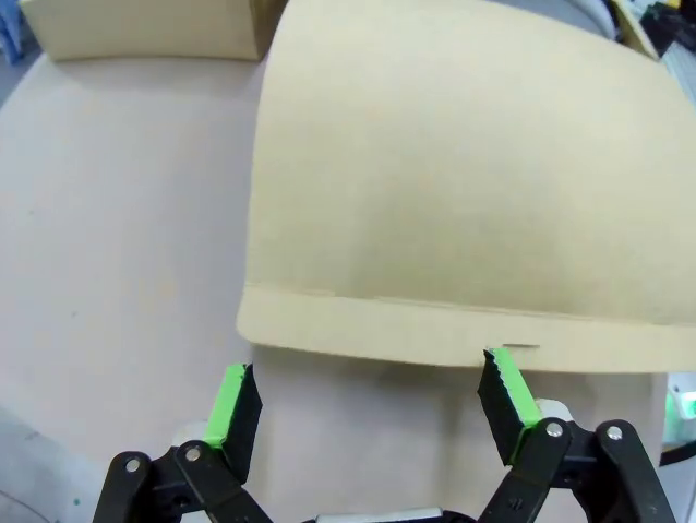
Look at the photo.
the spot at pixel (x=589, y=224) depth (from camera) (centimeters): 14
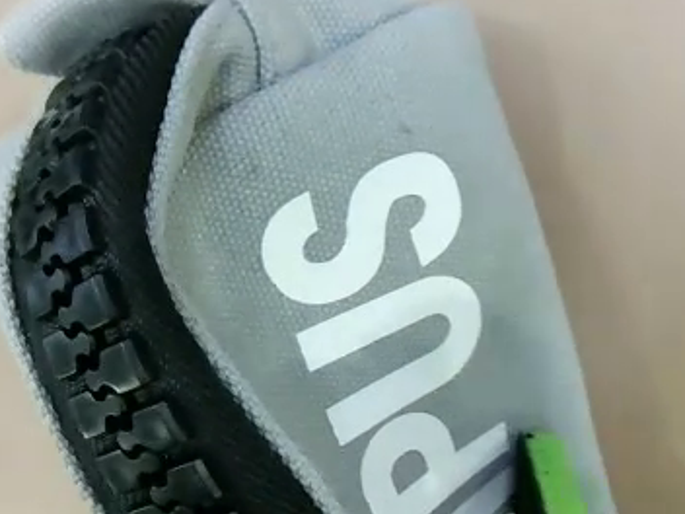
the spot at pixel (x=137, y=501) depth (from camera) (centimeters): 8
